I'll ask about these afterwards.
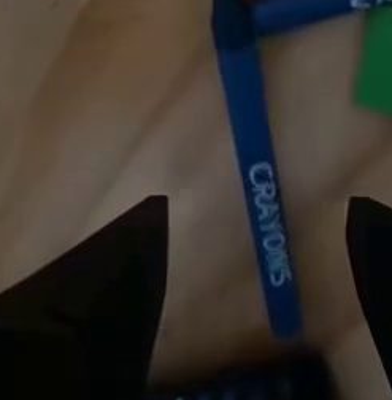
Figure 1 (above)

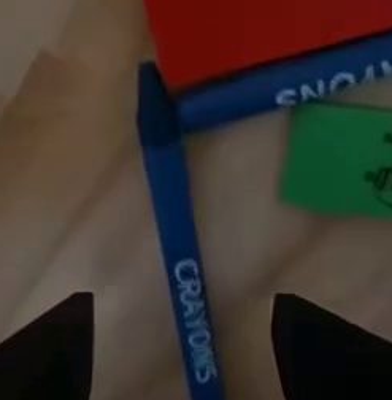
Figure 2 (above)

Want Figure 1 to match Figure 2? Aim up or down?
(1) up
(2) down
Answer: 1
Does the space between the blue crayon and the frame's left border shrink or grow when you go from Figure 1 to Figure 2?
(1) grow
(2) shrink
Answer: 2
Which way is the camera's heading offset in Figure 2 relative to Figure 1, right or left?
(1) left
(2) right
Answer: 2
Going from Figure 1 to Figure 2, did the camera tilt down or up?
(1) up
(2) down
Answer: 1
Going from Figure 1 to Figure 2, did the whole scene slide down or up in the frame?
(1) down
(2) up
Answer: 1
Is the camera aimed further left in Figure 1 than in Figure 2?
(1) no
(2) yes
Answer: 2
